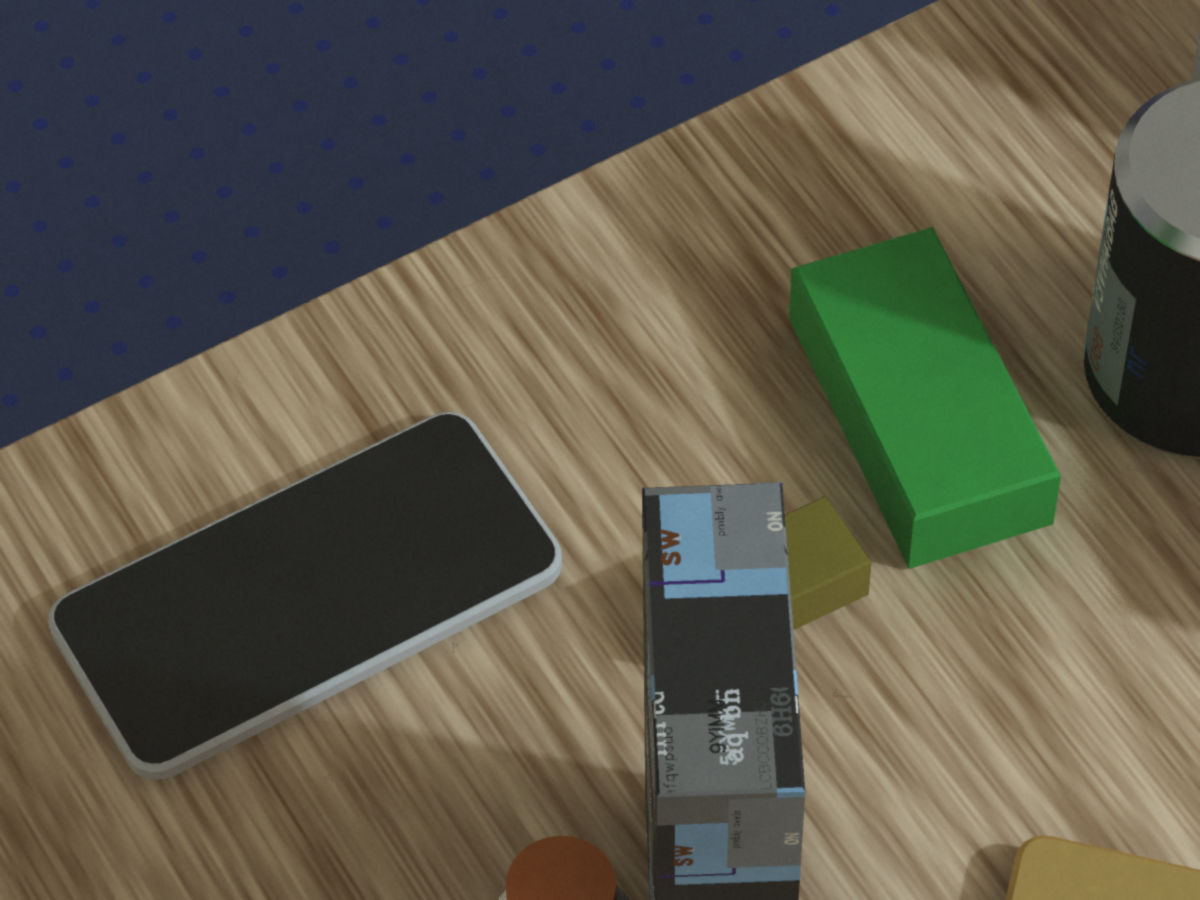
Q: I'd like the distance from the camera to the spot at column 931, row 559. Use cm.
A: 116.1 cm.
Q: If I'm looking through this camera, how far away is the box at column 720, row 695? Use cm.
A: 93.8 cm.
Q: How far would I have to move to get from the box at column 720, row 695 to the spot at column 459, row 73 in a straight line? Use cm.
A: 117.4 cm.
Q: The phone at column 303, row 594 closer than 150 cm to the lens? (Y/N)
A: Y.
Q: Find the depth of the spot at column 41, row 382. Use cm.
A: 195.6 cm.
